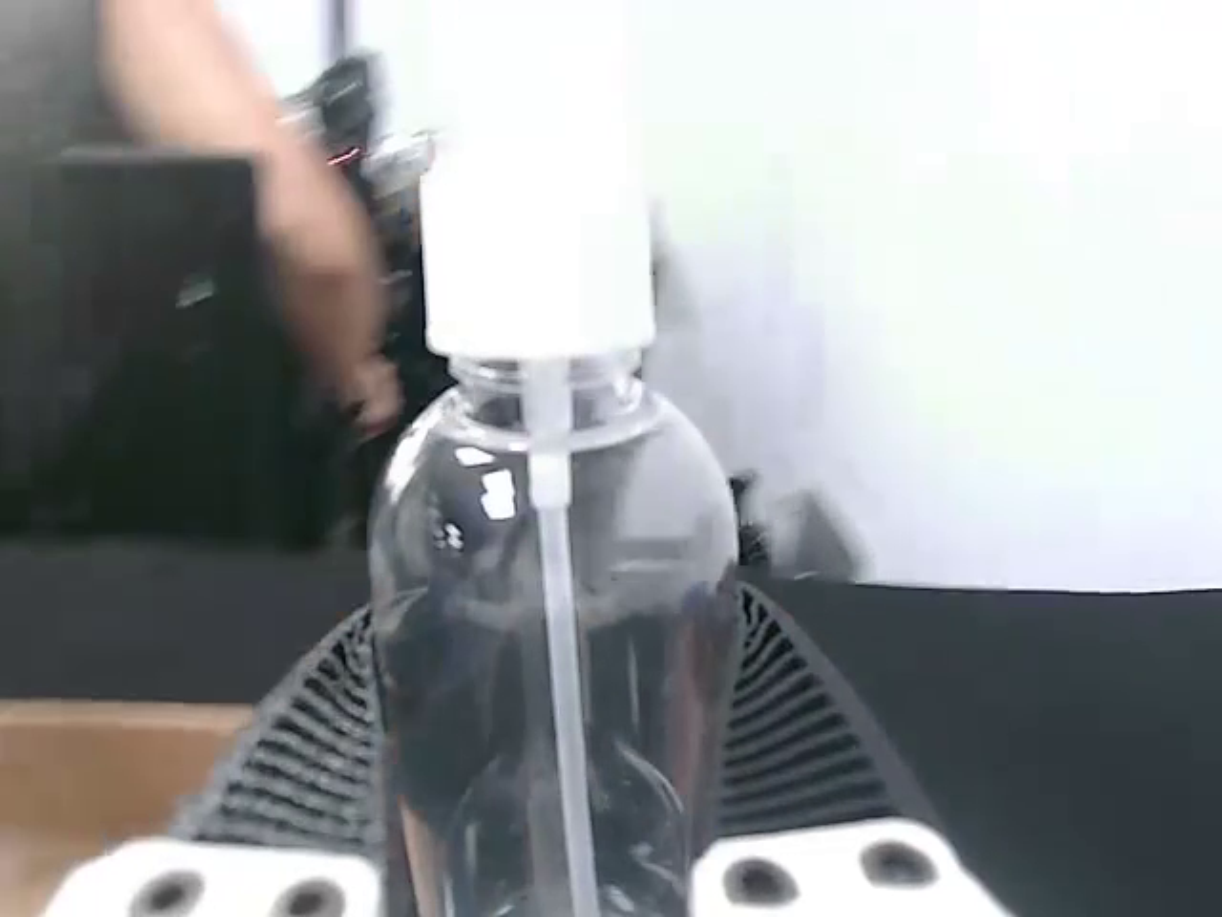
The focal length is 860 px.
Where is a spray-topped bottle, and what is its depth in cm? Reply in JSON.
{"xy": [554, 545], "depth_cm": 9.8}
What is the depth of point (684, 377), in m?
1.814
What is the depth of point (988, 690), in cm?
44.5
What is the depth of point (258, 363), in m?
0.692
